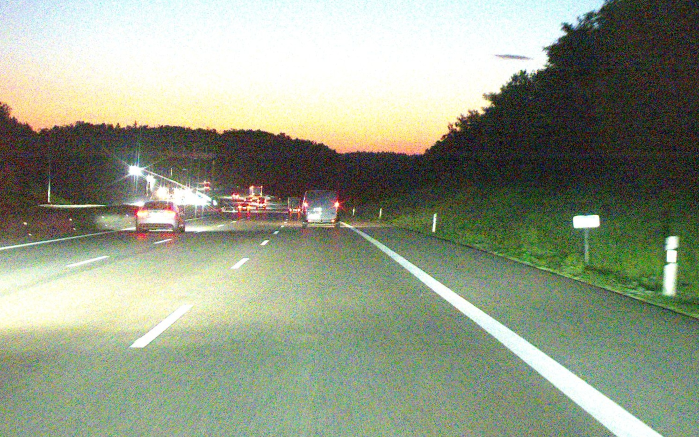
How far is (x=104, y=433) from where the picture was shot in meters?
10.3

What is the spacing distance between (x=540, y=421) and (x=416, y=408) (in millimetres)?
994

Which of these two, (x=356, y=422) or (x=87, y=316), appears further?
(x=87, y=316)

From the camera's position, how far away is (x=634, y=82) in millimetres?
47524

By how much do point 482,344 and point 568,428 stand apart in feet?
20.5

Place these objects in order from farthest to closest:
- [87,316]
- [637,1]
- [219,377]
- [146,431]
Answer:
1. [637,1]
2. [87,316]
3. [219,377]
4. [146,431]

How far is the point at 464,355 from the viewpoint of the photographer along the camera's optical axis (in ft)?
51.4

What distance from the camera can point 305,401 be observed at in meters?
12.0

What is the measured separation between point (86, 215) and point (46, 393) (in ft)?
181

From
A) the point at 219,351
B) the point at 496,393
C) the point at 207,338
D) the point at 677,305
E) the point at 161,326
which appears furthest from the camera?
the point at 677,305

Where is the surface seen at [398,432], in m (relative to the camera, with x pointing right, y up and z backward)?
(0.32, -1.40, -10.57)

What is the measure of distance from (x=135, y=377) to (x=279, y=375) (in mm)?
1220

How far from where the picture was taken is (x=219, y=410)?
11479mm

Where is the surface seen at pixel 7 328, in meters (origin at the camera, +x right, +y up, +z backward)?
(-3.81, -1.22, -17.86)

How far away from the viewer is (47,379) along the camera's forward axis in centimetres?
1316

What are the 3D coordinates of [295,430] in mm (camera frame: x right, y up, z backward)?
(-356, -1377, -10504)

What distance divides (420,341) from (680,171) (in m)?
29.9

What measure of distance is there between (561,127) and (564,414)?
2399 inches

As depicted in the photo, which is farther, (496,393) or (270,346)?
(270,346)

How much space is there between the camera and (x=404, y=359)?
15.3 metres

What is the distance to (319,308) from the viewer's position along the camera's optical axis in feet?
71.6

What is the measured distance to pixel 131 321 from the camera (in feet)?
63.2
